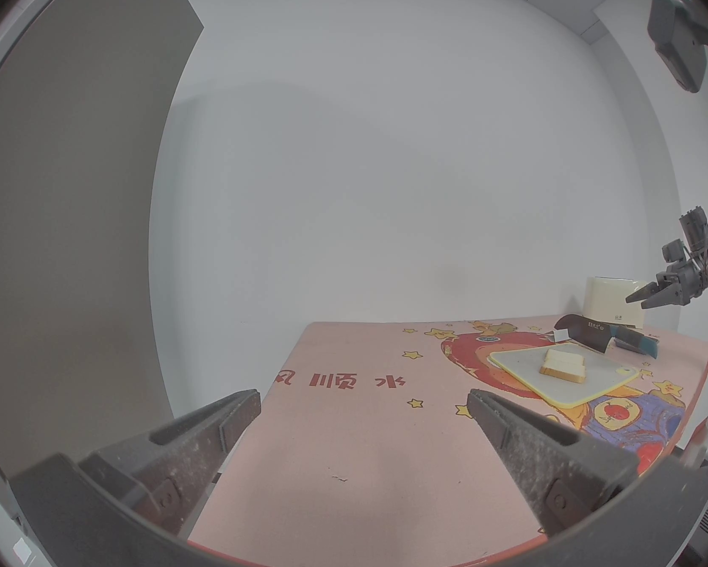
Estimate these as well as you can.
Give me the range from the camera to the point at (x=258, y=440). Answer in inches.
7.0 in
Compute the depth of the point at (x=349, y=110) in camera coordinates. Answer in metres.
0.585 m
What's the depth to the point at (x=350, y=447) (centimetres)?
17.9 cm
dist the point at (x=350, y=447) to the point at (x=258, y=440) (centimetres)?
9.0 cm
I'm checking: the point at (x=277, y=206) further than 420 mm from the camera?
Yep
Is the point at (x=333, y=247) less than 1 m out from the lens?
Yep
